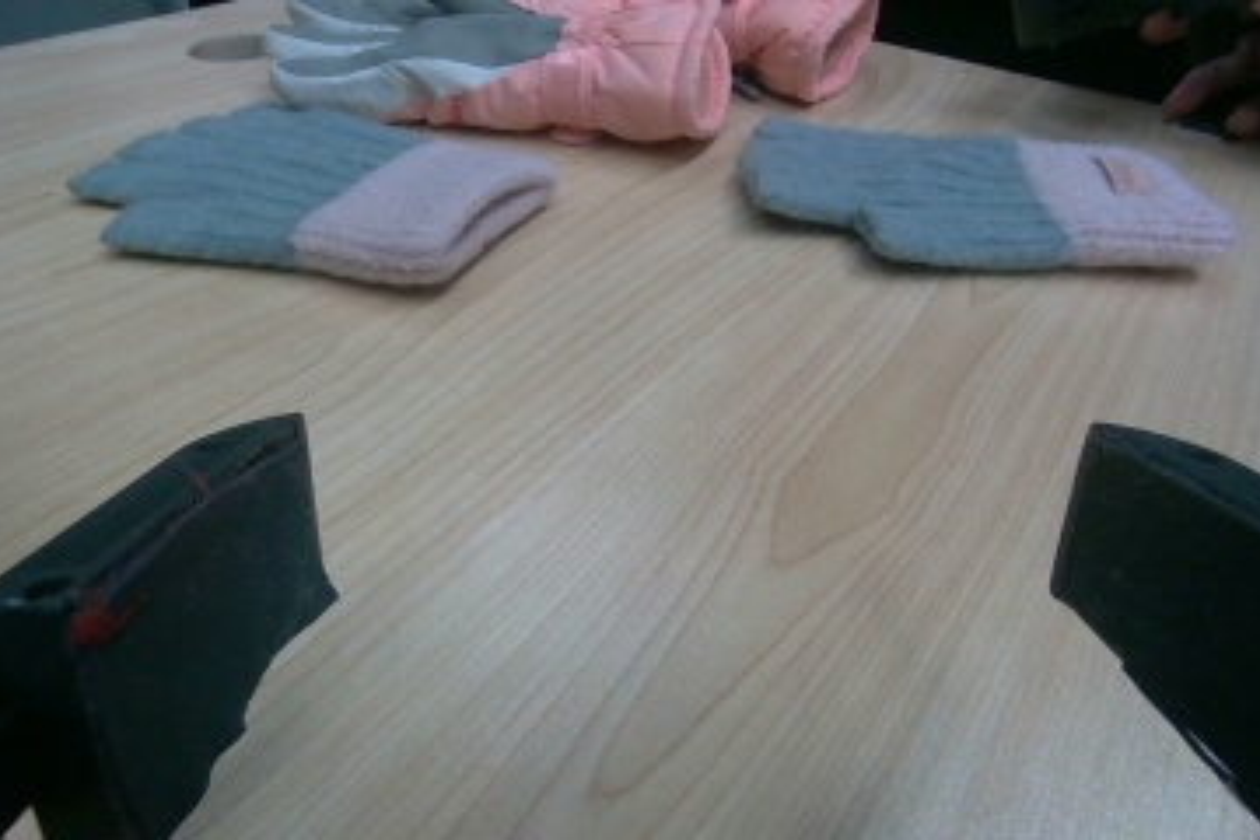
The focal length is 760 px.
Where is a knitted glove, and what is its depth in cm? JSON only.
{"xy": [957, 201], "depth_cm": 26.4}
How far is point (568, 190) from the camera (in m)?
0.28
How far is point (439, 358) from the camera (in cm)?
20.4
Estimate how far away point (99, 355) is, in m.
0.20
